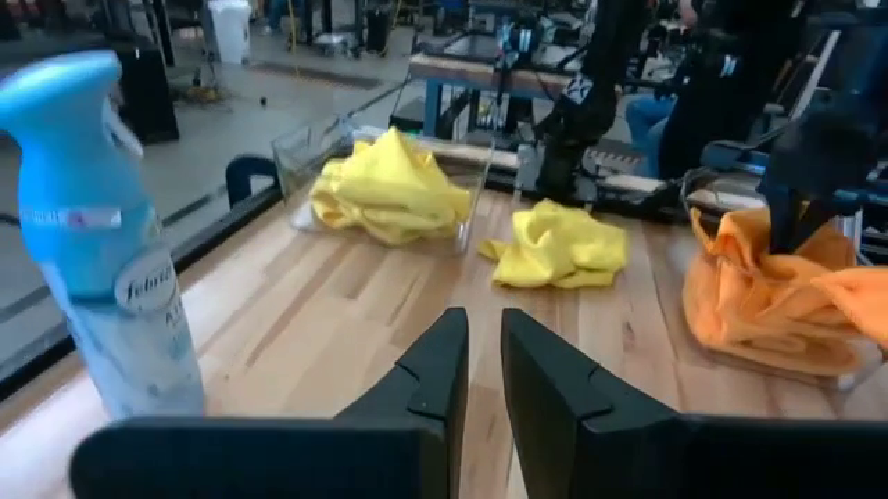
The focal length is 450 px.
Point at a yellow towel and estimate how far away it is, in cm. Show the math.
Position in the image: (565, 250)
Edges: (485, 241), (626, 245)
Size in pixels = √((626 − 485)² + (245 − 241)²) = 141 px
Physical size ≈ 16.8 cm
Depth = focal length × physical size ÷ size in pixels = 450 × 16.8 ÷ 141 = 53.6 cm
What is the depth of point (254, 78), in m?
4.513
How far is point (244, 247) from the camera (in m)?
0.519
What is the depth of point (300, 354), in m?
0.391
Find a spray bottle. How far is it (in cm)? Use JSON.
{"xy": [90, 229], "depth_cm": 22.0}
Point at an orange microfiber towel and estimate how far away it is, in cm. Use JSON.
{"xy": [781, 309], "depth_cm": 40.1}
